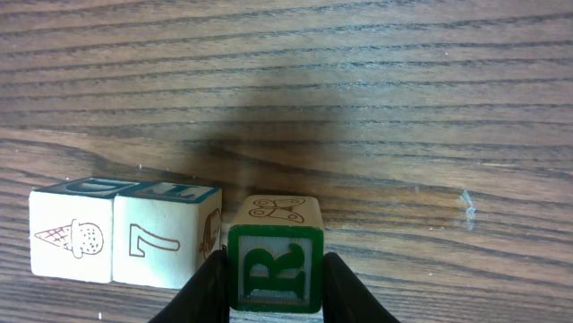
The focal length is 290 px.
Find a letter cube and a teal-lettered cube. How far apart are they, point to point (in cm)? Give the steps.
Letter cube: at (167, 212), depth ≈ 9.5 cm
Teal-lettered cube: at (277, 227), depth ≈ 8.4 cm
Gap in the image plane ≈ 3.6 cm
Depth gap = 9.5 - 8.4 = 1.1 cm
Distance = sqrt(gap in the image plane^2 + depth gap^2) = sqrt(3.6^2 + 1.1^2) = 3.8 cm
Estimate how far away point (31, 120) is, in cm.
12.6
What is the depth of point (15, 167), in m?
0.129
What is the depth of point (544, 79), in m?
0.110
